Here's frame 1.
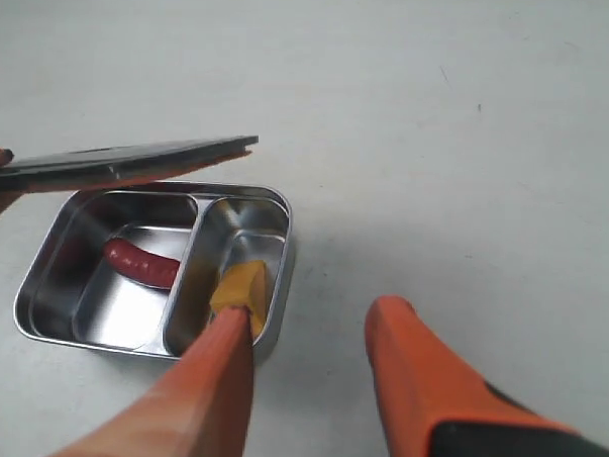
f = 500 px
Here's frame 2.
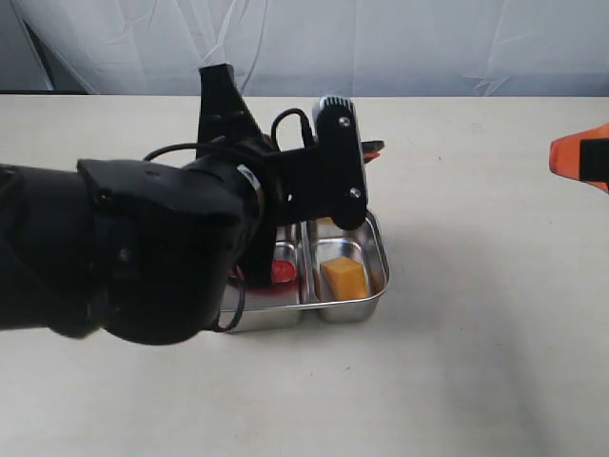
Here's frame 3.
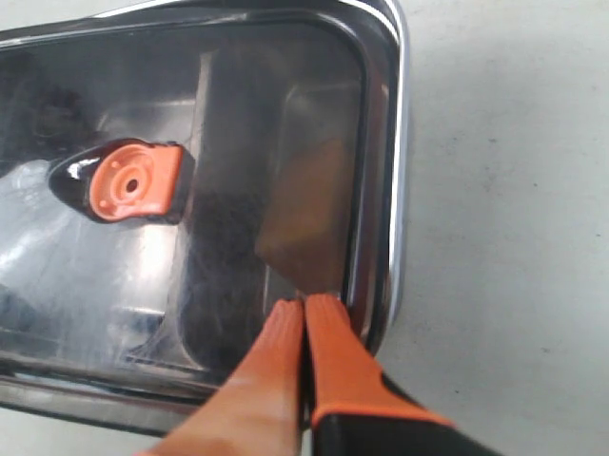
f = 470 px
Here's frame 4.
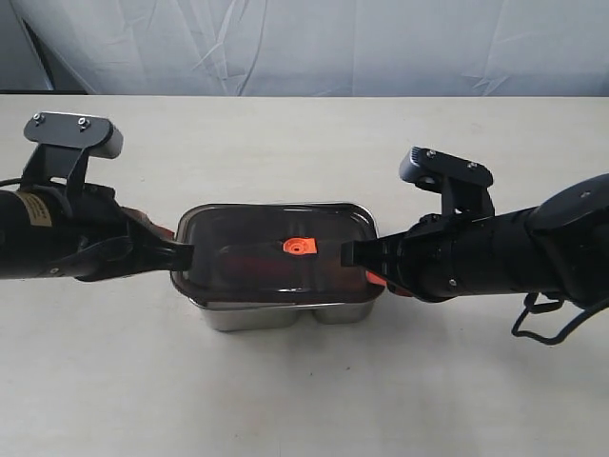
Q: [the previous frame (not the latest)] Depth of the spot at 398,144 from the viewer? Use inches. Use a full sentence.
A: The camera's distance to the spot at 398,144 comes out to 5.6 inches.
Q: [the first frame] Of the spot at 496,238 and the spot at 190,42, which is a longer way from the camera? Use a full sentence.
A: Out of the spot at 496,238 and the spot at 190,42, the one further from the camera is the spot at 190,42.
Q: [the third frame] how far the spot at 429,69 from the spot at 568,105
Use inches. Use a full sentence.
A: In the real scene, the spot at 429,69 and the spot at 568,105 are separated by 2.3 inches, point to point.
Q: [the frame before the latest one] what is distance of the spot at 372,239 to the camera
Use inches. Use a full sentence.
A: The camera is separated from the spot at 372,239 by 5.3 inches.
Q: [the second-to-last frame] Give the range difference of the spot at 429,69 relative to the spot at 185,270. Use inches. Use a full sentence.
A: From the viewpoint, the spot at 429,69 is farther than the spot at 185,270 by approximately 1.3 inches.
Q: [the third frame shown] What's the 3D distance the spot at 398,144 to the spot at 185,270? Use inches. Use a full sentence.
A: The spot at 398,144 and the spot at 185,270 sit about 3.6 inches from each other.
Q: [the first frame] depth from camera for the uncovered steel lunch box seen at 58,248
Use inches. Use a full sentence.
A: The camera is separated from the uncovered steel lunch box seen at 58,248 by 17.2 inches.
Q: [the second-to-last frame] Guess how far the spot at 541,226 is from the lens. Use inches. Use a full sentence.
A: Looking through the camera, the spot at 541,226 is about 7.1 inches away.
